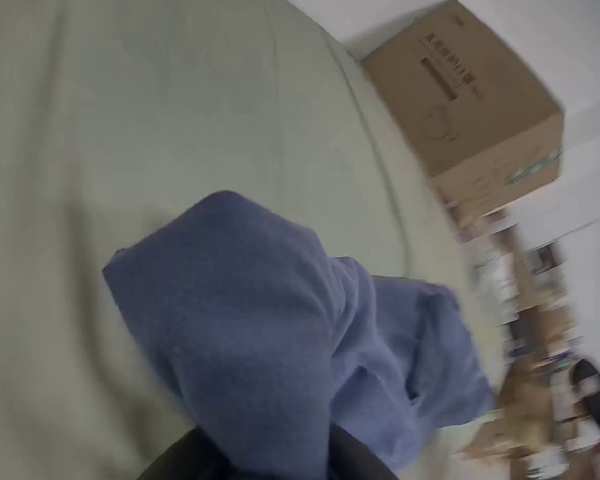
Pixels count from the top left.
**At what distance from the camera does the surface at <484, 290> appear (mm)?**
about 753 millimetres

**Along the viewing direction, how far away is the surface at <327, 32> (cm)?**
about 88.5 centimetres

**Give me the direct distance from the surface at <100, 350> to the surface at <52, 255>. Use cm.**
about 4.3 centimetres

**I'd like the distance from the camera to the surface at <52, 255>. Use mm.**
about 88 millimetres

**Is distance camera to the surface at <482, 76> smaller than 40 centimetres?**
no

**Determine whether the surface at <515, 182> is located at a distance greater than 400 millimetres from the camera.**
yes

